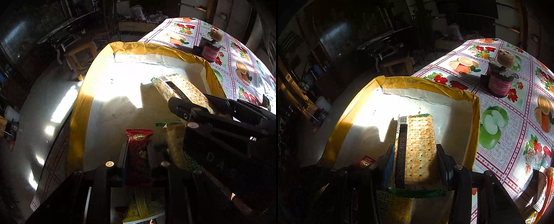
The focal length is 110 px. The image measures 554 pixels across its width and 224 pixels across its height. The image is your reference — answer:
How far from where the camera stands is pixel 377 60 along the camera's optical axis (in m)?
1.780

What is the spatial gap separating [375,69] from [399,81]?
7.694ft

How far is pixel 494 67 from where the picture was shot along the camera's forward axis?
0.426ft

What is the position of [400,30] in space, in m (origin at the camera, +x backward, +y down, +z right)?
(-1.151, -1.293, -0.202)

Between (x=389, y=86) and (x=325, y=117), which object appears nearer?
(x=389, y=86)

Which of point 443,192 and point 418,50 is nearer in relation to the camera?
point 443,192

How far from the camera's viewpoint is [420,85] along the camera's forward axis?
165 mm

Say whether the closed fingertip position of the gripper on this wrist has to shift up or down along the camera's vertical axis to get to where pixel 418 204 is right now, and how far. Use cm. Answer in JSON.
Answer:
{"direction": "down", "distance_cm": 7.0}

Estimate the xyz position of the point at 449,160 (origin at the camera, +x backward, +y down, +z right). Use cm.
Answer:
(-8.7, 3.8, 3.2)

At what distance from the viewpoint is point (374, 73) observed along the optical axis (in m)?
2.010

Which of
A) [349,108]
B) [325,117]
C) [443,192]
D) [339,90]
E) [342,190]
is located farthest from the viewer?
[339,90]

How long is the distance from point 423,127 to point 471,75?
7.12 inches

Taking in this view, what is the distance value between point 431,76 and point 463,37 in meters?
2.007

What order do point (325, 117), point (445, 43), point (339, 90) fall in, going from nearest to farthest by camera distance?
point (445, 43), point (325, 117), point (339, 90)

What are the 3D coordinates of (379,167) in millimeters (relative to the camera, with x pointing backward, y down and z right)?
(-78, 40, -29)

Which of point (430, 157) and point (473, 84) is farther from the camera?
point (473, 84)

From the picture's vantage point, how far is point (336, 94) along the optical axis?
2028 millimetres

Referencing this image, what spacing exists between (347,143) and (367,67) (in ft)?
9.125

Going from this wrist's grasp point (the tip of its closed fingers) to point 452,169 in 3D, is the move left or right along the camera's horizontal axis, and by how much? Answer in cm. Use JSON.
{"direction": "right", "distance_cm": 2.8}

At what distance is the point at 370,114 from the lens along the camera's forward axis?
0.192 metres

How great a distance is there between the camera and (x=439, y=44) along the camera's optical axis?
65.69 inches

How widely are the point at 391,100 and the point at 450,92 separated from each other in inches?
4.29

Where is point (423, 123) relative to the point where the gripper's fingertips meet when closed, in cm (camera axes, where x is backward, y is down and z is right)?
(-0.2, -3.1, 1.0)

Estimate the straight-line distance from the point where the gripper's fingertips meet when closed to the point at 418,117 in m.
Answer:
0.040

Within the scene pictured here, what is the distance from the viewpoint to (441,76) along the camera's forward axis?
0.706ft

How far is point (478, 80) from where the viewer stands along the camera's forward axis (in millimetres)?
192

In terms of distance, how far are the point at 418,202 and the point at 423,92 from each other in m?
0.165
